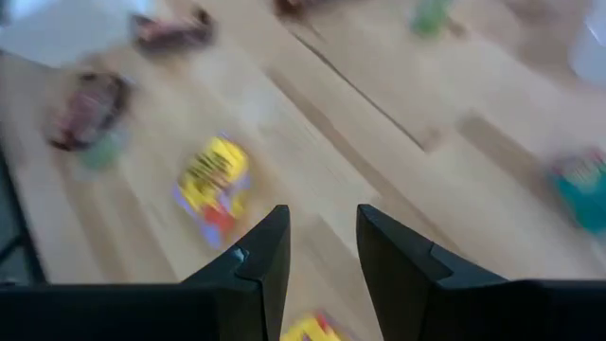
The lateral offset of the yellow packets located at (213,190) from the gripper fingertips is 0.083 metres to the left.
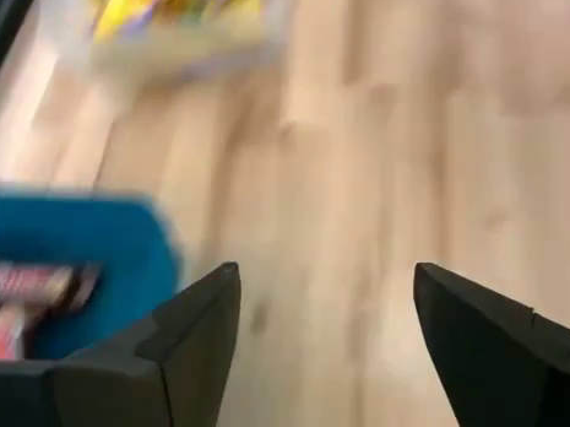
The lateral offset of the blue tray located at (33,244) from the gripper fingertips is 0.205 metres to the left.
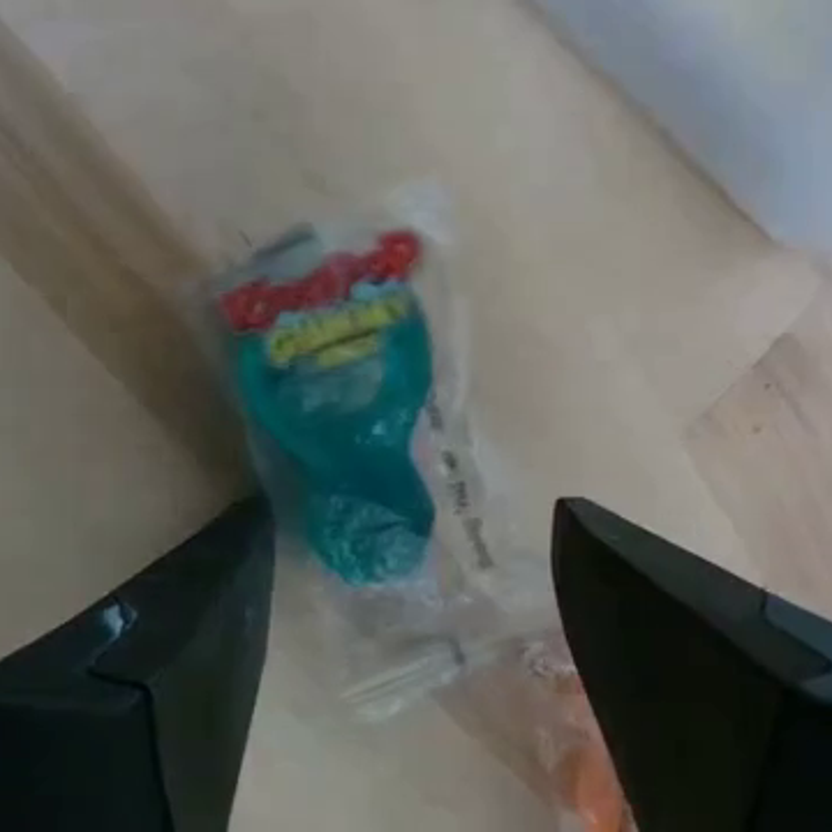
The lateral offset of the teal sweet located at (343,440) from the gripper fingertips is 0.013 metres to the left.
